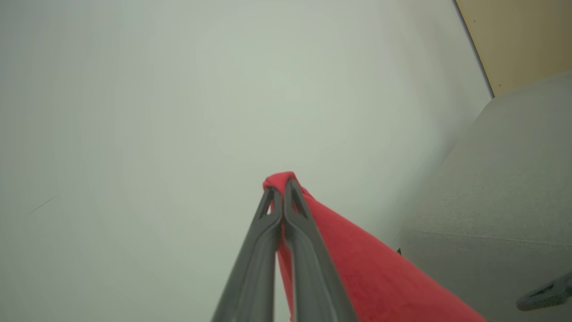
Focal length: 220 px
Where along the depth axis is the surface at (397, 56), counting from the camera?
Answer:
Looks like 104.9 cm.
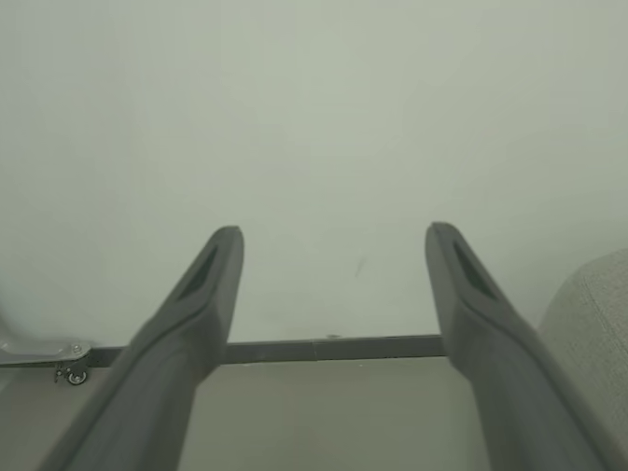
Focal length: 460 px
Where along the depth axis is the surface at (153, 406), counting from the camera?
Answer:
Looks like 7.0 cm.
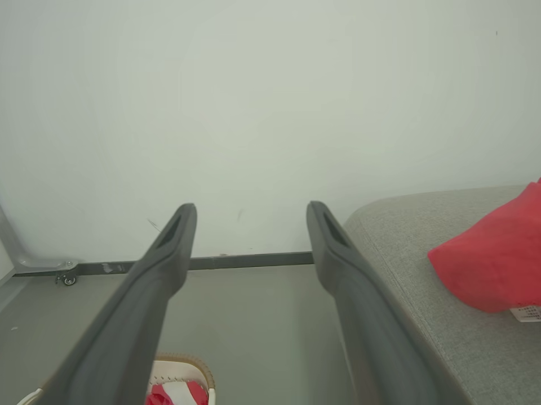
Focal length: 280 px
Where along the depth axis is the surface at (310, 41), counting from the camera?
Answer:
Looks like 63.8 cm.
